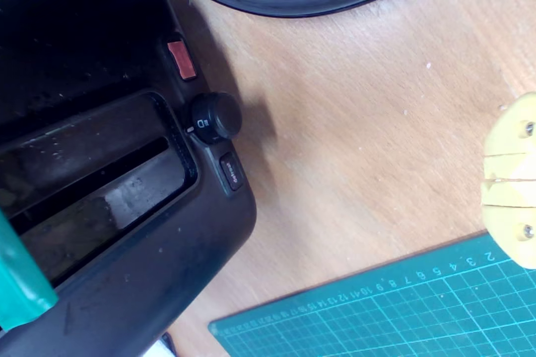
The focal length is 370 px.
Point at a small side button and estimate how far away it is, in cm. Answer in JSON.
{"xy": [231, 169], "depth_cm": 29.8}
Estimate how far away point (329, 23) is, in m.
0.265
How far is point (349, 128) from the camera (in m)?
0.294
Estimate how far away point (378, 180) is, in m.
0.302
